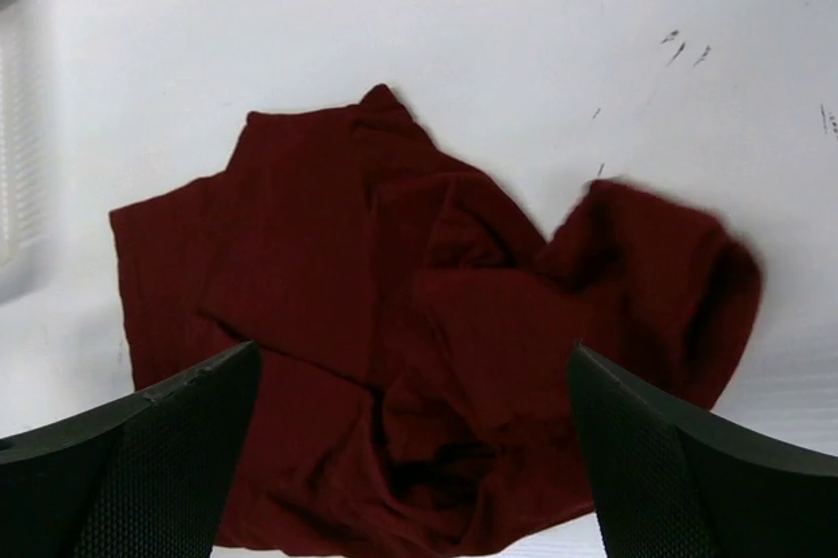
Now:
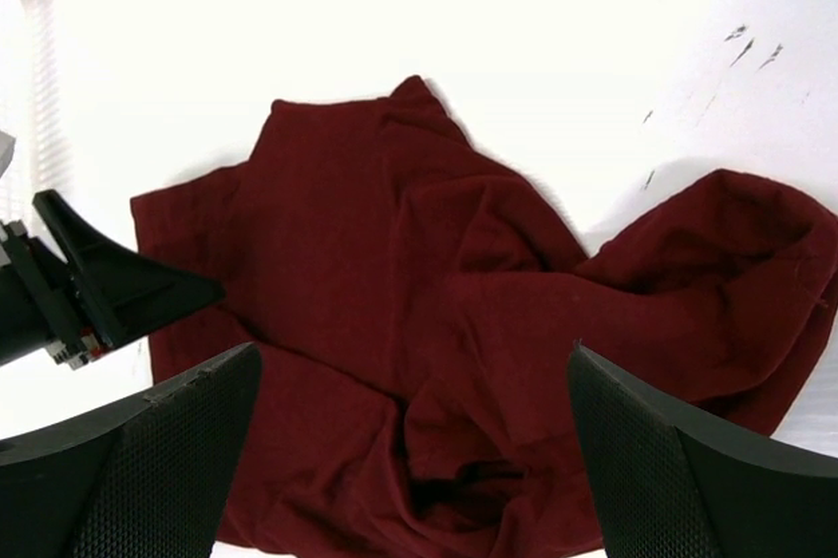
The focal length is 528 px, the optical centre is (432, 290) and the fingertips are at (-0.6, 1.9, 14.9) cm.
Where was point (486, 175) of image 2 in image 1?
[450, 172]
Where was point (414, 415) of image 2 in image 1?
[391, 403]
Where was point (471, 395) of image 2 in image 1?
[443, 382]
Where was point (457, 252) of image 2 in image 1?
[426, 244]
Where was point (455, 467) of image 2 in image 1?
[432, 449]
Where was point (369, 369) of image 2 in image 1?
[346, 363]
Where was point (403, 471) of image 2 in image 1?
[383, 456]
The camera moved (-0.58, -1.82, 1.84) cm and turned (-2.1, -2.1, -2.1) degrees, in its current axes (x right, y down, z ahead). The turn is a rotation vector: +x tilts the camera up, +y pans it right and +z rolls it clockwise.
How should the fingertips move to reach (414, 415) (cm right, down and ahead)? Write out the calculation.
Same point in image 1: (391, 403)
Lens distortion: small
Without the rotation = (391, 403) rotated by (2.1, 2.1, 2.1) degrees = (407, 381)
Shift in y = 381 − 415 = -34 px
Pixels from centre = 381 − 290 = 91 px
Depth = (focal length × move down − pixels from centre × move ahead) / shift = (528 × (-1.82) − 91 × 1.84) / (-34) = (-960.96 − 167.44) / (-34) = -1128.4 / (-34) = 33.2 cm
Right of the camera = (x − centre x) × depth / focal length = (414 − 432) × 33.2 / 528 = -1.1 cm
Down from the camera = (y − centre y) × depth / focal length = (415 − 290) × 33.2 / 528 = 7.9 cm
From the fingertips = (right, down, depth) − fingertips = (-1.1, 7.9, 33.2) − (-0.6, 1.9, 14.9) = (-0.5, 6.0, 18.3) cm
Between the fingers? no
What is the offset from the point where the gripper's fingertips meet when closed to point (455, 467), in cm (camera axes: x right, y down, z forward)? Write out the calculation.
Same point in image 1: (432, 449)
Lens distortion: small
Without the rotation = (432, 449) rotated by (2.1, 2.1, 2.1) degrees = (446, 428)
Shift in y = 428 − 467 = -39 px
Pixels from centre = 428 − 290 = 138 px
Depth = (focal length × move down − pixels from centre × move ahead) / shift = (528 × (-1.82) − 138 × 1.84) / (-39) = (-960.96 − 253.92) / (-39) = -1214.88 / (-39) = 31.2 cm
Right of the camera = (x − centre x) × depth / focal length = (455 − 432) × 31.2 / 528 = 1.4 cm
Down from the camera = (y − centre y) × depth / focal length = (467 − 290) × 31.2 / 528 = 10.5 cm
From the fingertips = (right, down, depth) − fingertips = (1.4, 10.5, 31.2) − (-0.6, 1.9, 14.9) = (2.0, 8.6, 16.3) cm
Between the fingers? no
